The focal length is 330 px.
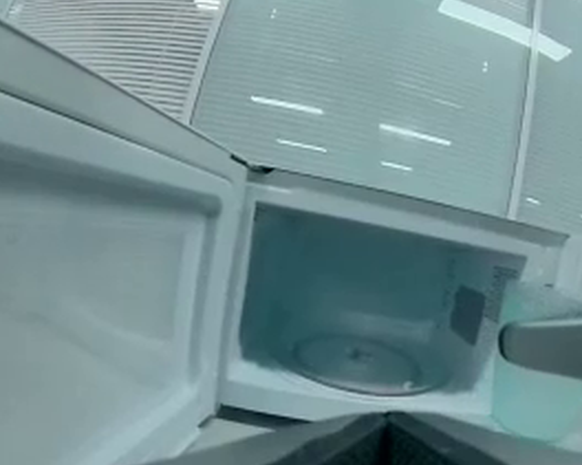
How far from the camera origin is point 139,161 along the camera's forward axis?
0.580 feet

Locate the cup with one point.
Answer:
[539,395]

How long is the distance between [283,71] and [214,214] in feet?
2.903

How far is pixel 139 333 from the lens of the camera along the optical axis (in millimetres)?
212

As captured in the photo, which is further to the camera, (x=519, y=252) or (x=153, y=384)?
(x=519, y=252)

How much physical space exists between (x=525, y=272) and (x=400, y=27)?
39.39 inches

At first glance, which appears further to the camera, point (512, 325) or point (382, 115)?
point (382, 115)

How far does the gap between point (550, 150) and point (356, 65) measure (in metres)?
0.721

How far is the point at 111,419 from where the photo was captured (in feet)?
0.611

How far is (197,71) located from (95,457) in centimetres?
110.3

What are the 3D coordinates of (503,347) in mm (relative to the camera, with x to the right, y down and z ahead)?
(115, 64, 152)

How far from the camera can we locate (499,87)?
36.22 inches

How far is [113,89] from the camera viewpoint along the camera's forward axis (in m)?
0.145

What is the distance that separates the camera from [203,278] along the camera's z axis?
0.269 m

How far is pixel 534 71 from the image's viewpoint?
0.905 meters

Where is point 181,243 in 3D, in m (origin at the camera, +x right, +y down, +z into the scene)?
(-0.078, 0.007, 0.244)

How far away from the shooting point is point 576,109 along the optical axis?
88.4 centimetres
